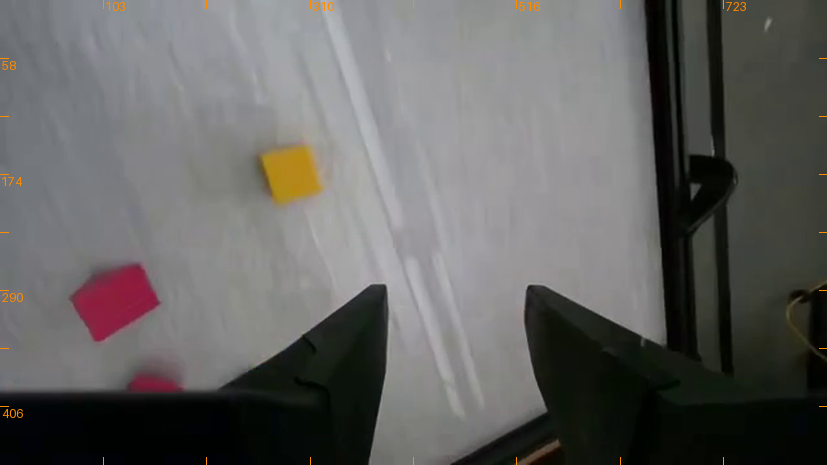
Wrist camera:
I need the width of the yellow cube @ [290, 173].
1.3 in
